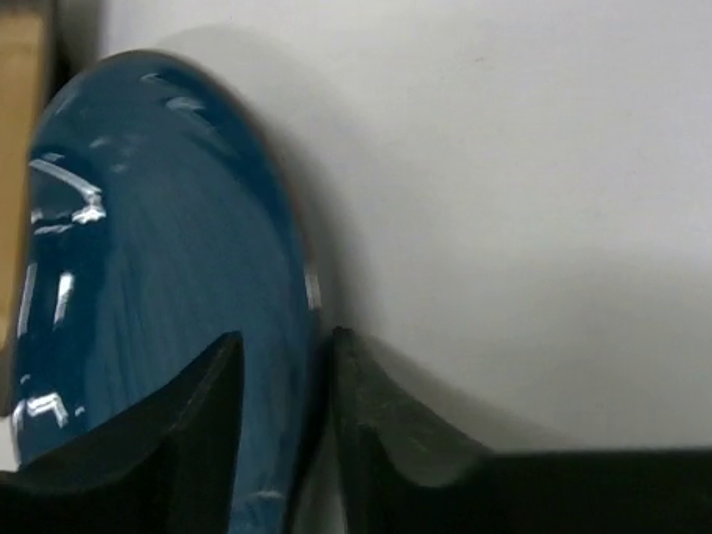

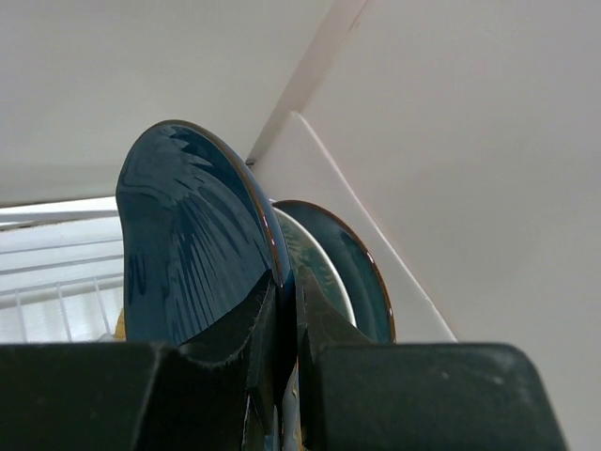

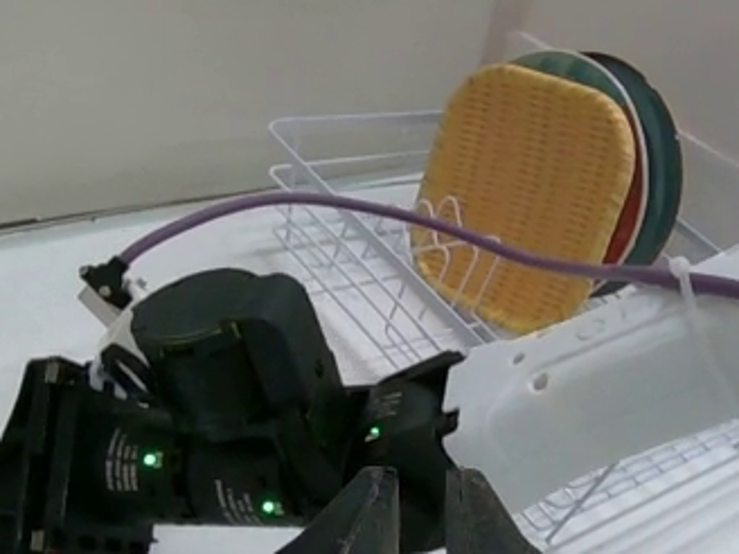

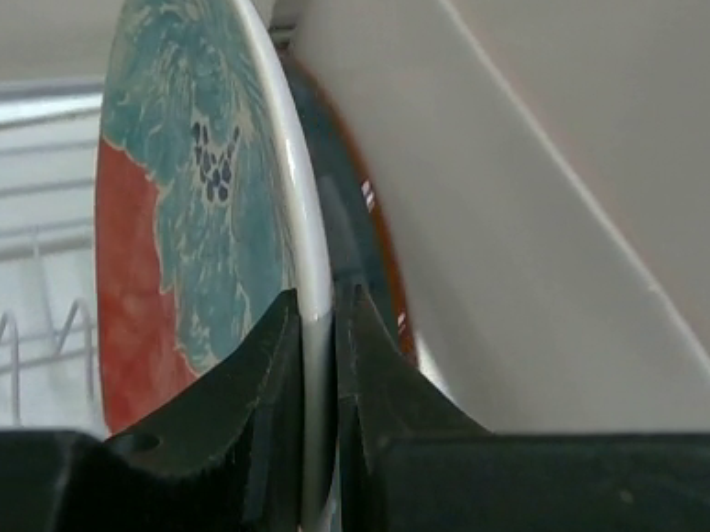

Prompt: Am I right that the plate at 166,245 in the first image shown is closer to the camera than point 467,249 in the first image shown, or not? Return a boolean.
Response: False

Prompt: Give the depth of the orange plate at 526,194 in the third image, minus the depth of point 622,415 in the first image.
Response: 0.582 m.

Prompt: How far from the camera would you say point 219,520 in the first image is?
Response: About 0.107 m.

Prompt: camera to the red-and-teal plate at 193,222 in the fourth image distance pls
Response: About 0.212 m.

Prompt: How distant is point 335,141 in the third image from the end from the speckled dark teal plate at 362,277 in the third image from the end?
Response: About 0.256 m.

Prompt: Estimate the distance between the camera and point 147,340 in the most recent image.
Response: About 0.255 m.

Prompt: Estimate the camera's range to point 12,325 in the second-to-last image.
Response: About 0.638 m.

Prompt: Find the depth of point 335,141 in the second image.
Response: About 0.487 m.

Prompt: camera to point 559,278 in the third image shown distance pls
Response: About 0.664 m.

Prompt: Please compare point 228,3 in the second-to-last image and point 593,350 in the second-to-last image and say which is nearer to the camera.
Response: Point 593,350 in the second-to-last image.

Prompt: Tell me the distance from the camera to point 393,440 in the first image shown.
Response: About 0.082 m.

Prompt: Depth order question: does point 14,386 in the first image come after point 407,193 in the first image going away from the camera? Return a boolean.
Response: True

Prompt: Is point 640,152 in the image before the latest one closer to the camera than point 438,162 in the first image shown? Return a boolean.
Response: False

